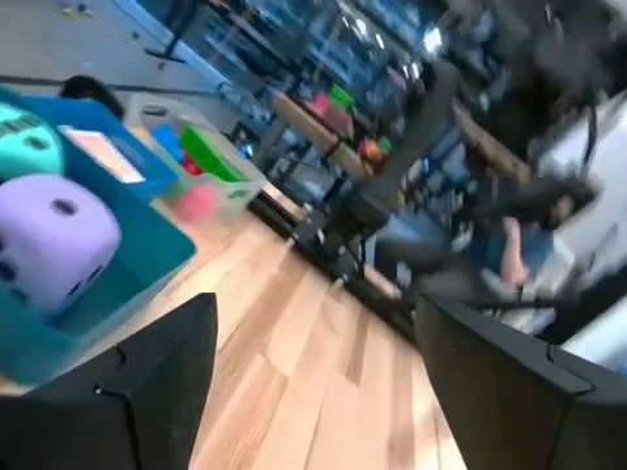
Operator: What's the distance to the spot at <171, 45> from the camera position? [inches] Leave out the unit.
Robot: 190.7
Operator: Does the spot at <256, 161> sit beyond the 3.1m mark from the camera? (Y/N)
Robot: N.
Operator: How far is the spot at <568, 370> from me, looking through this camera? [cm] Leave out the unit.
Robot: 6.8
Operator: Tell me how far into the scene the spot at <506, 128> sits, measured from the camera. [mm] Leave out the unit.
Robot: 375
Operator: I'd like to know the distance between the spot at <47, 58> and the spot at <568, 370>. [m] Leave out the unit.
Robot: 3.460
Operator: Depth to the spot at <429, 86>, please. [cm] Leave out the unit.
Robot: 38.3
